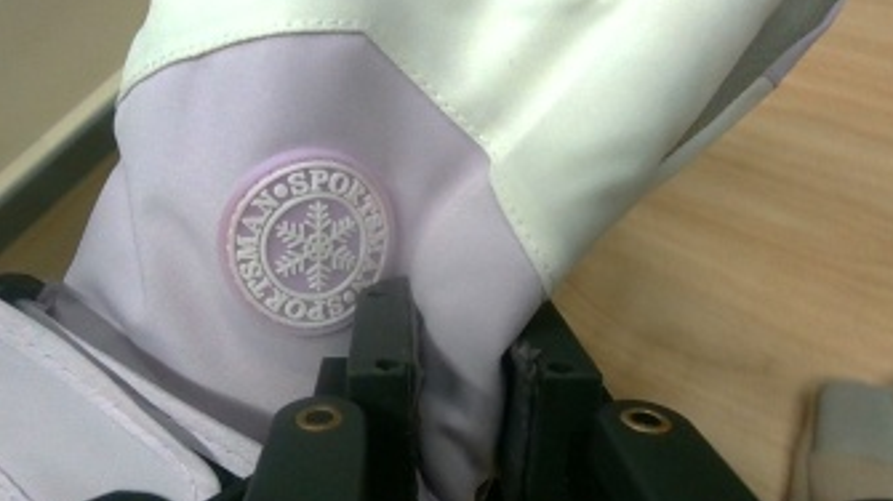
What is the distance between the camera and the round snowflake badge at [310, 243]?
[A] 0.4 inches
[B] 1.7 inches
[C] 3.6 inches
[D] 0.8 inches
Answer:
[C] 3.6 inches
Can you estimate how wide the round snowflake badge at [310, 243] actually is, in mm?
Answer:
24 millimeters
